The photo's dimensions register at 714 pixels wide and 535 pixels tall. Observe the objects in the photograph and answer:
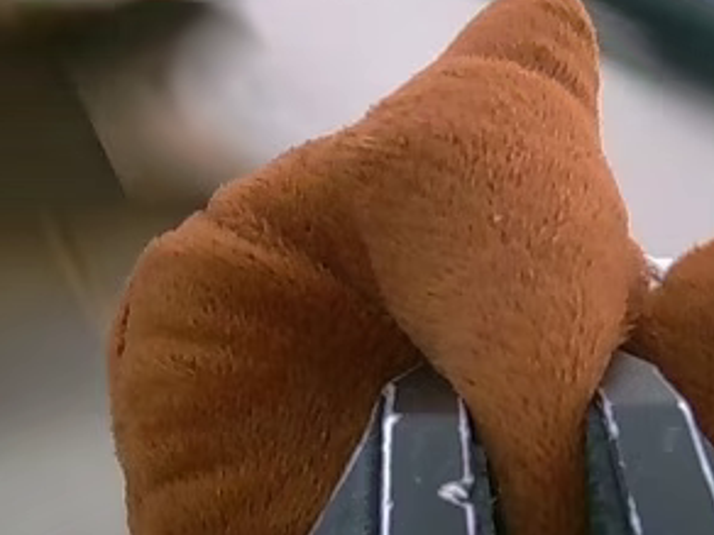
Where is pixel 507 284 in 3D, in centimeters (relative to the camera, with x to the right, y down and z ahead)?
(1.3, 0.2, 8.6)

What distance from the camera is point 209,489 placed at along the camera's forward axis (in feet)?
0.344

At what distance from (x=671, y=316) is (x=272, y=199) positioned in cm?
4.6

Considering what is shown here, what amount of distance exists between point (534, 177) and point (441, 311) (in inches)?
0.63

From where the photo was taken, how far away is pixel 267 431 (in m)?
0.106

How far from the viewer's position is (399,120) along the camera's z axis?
0.100 meters

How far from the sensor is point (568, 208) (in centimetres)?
9.1

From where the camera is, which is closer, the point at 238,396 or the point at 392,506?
the point at 392,506

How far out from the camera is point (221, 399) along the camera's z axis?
0.351 feet

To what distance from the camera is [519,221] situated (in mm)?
89

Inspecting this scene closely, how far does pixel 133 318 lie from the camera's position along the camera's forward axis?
116 mm

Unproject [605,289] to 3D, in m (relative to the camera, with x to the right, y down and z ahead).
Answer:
(0.023, 0.002, 0.089)

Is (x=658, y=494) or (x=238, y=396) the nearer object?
(x=658, y=494)

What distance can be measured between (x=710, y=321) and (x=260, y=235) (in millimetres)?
50

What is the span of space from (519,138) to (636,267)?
2.0 cm

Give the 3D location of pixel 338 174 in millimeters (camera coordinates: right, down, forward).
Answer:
(-2, -10, 103)

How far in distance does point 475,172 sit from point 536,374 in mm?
22

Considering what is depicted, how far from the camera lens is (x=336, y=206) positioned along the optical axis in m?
0.104

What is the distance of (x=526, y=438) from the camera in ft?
0.254
